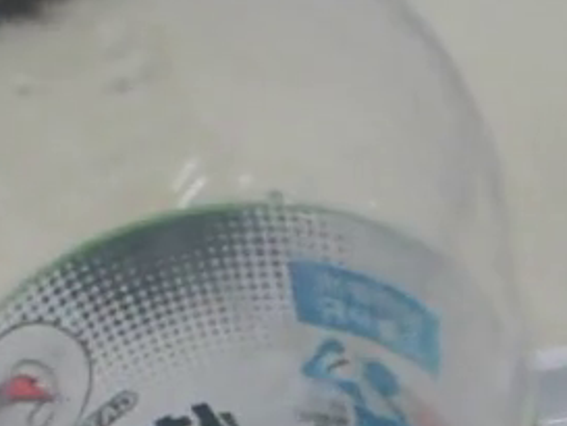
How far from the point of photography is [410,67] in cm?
42.7

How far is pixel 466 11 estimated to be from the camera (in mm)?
461

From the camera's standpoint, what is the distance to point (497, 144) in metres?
0.388

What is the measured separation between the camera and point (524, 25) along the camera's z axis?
0.443 metres

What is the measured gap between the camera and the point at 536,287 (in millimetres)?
330

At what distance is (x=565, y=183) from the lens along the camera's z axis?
0.365 m
